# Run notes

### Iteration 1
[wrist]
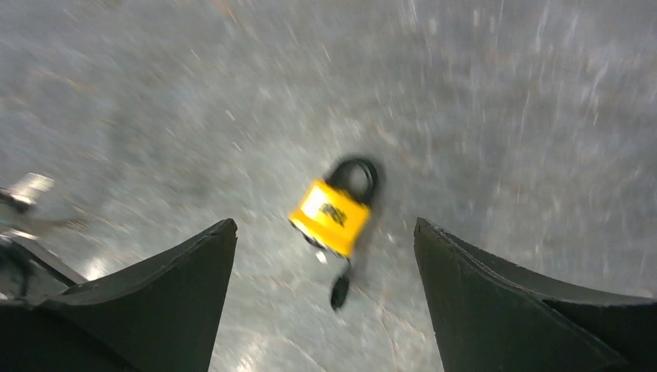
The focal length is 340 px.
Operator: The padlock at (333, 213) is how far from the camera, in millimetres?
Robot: 221 mm
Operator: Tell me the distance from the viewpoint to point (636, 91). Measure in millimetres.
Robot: 186 mm

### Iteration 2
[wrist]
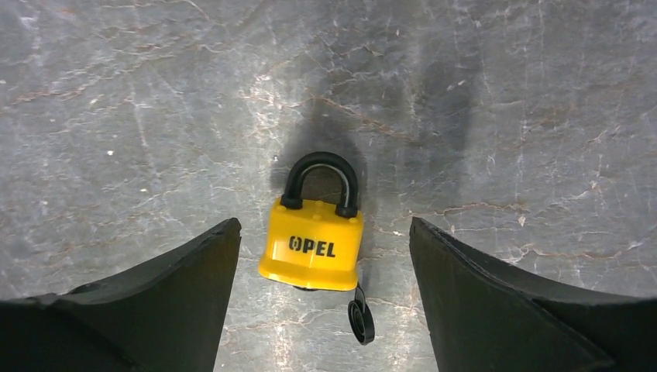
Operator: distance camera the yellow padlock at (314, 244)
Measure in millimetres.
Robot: 153 mm
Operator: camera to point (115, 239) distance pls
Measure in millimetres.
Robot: 204 mm

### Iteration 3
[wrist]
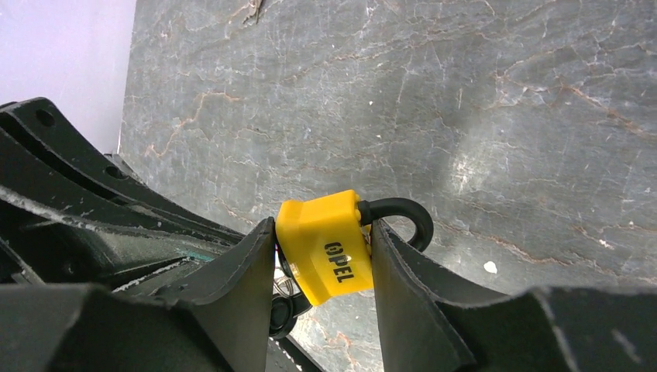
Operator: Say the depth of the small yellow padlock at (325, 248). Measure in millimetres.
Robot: 139 mm

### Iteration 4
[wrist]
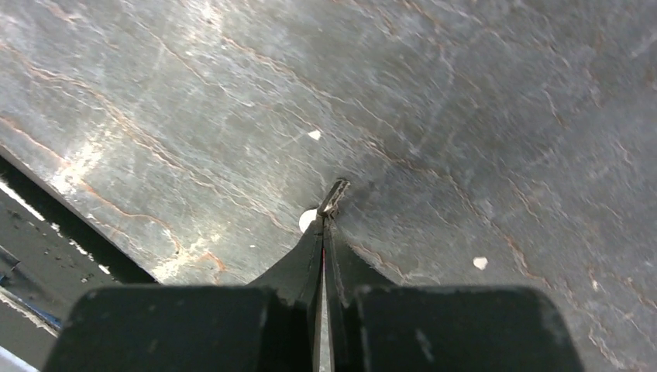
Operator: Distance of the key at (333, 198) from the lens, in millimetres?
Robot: 148 mm
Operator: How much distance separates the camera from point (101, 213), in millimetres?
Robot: 167 mm
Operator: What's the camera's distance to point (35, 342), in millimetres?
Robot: 208 mm
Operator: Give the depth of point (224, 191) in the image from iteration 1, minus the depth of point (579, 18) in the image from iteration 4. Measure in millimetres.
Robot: 170 mm

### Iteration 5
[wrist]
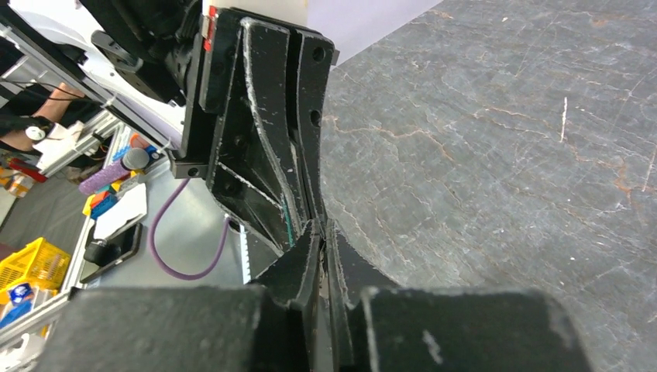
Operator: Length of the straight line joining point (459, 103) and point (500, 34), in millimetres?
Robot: 144 mm
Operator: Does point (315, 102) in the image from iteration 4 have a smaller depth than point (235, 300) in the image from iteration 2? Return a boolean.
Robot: True

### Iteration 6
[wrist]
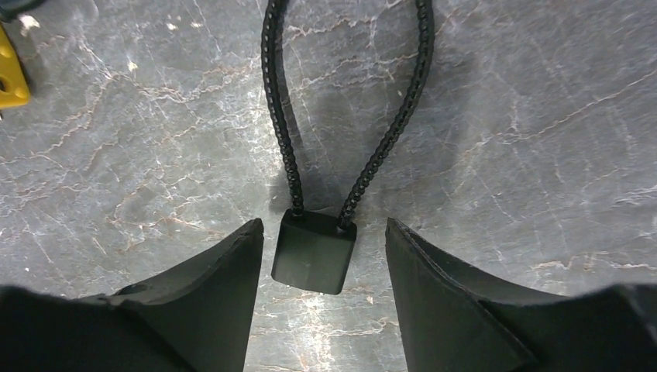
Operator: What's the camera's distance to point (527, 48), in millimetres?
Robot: 114 mm
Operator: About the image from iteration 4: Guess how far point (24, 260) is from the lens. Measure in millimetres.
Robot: 185 mm
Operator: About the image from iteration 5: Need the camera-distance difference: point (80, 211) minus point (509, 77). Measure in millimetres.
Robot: 2374 mm
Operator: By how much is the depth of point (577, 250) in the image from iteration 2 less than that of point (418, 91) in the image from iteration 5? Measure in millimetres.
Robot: 362 mm
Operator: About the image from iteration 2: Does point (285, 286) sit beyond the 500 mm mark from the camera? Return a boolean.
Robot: False
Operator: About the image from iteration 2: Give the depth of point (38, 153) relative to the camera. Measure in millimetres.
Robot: 187 mm
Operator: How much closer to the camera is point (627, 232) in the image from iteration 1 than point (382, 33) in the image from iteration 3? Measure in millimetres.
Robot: 49 mm
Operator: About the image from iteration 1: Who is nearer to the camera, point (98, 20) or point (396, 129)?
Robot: Point (396, 129)
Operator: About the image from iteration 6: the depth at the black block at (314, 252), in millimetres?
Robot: 144 mm
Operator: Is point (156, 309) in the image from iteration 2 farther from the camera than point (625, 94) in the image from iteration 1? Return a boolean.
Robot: False
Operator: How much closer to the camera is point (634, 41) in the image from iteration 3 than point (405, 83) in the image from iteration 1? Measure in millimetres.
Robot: 75 mm
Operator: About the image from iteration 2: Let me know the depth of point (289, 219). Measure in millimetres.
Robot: 151 mm
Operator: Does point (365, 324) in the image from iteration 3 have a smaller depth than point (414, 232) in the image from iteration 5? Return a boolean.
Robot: True
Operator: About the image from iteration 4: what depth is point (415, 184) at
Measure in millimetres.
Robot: 143 mm
